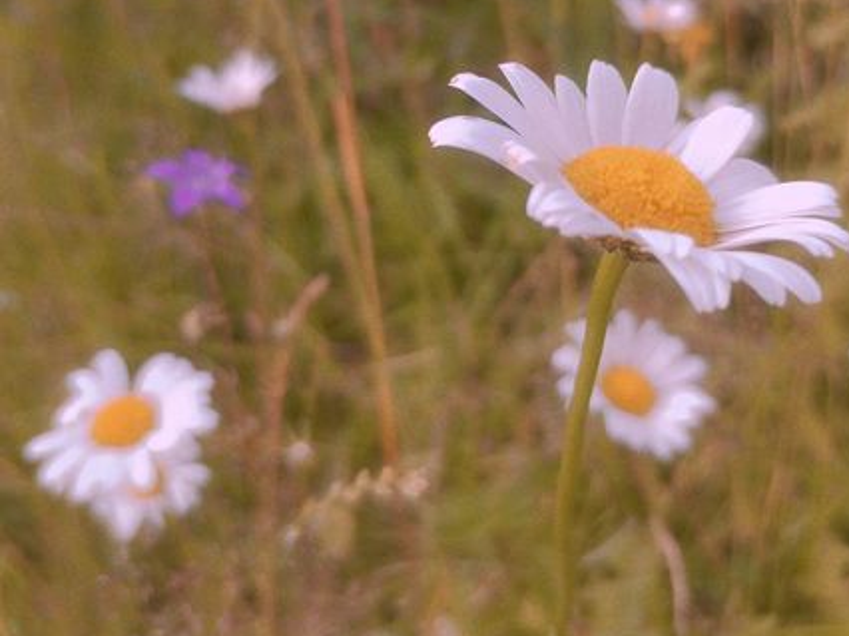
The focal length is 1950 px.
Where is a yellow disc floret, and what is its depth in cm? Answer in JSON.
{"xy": [644, 190], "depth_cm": 20.9}
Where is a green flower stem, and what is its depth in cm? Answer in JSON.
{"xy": [574, 439], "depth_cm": 21.5}
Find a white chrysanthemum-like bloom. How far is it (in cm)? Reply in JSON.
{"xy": [650, 180], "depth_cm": 21.0}
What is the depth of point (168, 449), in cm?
25.3
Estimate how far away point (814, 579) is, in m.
0.29
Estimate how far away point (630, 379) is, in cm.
27.5
